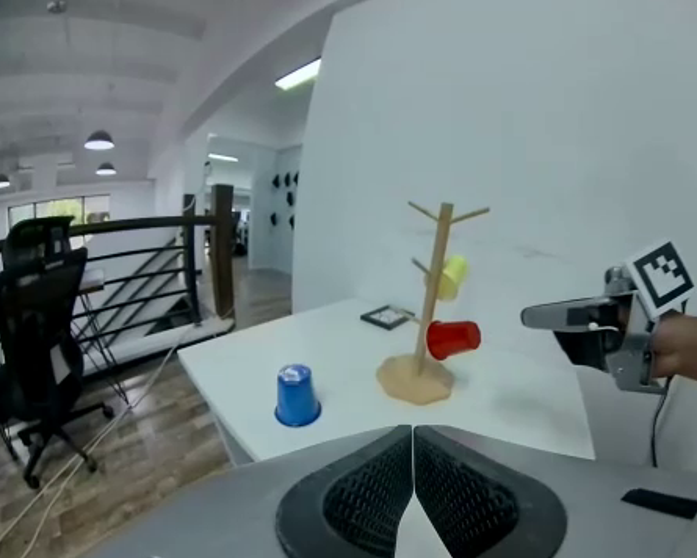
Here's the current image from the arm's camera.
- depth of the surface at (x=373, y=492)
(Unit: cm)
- Somewhere near 6.4 centimetres.
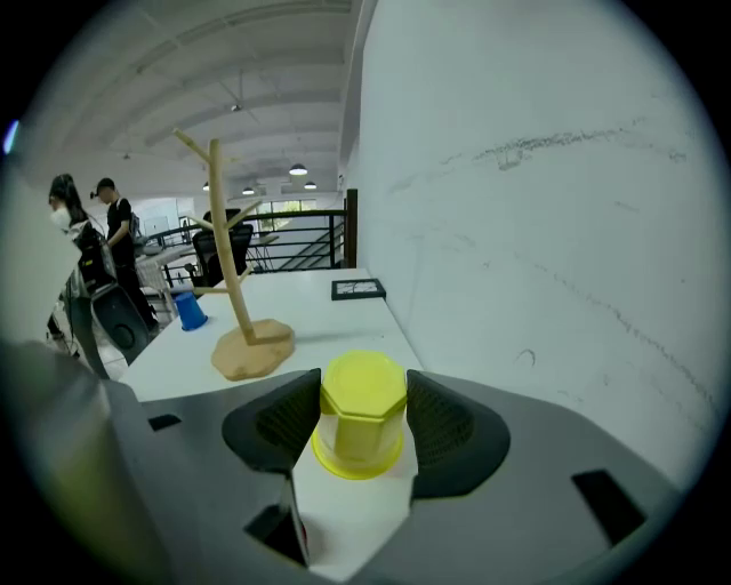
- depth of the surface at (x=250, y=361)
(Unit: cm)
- Somewhere near 24.5 centimetres.
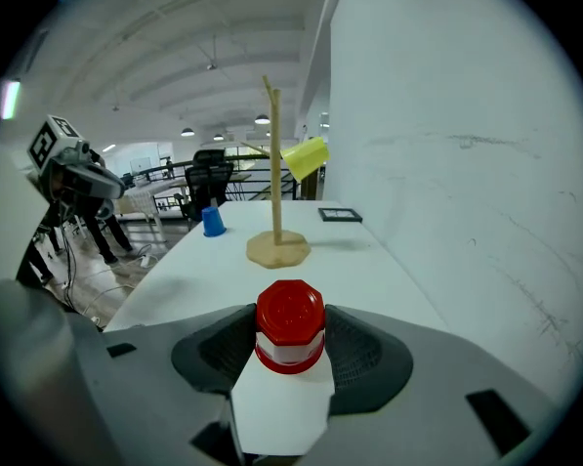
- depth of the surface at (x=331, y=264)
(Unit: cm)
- Somewhere near 31.9 centimetres.
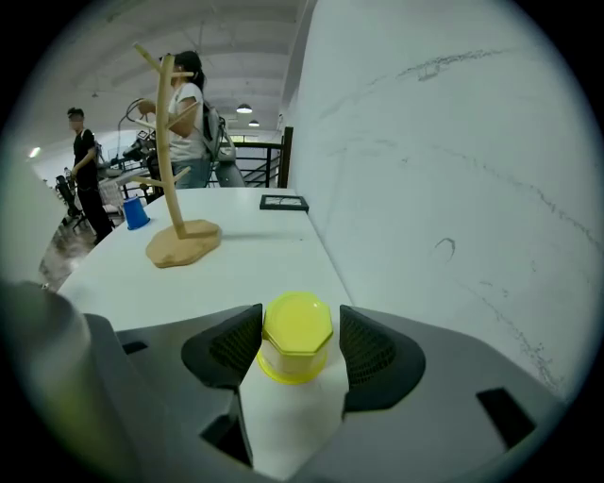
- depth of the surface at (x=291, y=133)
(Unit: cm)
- Somewhere near 173.0 centimetres.
